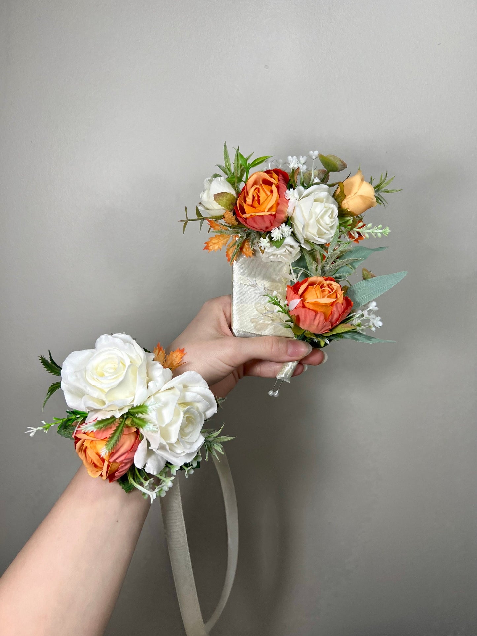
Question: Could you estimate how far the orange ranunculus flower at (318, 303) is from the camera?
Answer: roughly 46 cm

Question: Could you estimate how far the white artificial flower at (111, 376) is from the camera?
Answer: roughly 45 cm

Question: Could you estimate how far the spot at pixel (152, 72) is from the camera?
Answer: roughly 64 cm

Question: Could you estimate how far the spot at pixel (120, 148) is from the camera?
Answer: roughly 66 cm

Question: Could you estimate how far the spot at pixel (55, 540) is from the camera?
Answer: roughly 45 cm

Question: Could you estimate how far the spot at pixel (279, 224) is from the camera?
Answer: roughly 49 cm

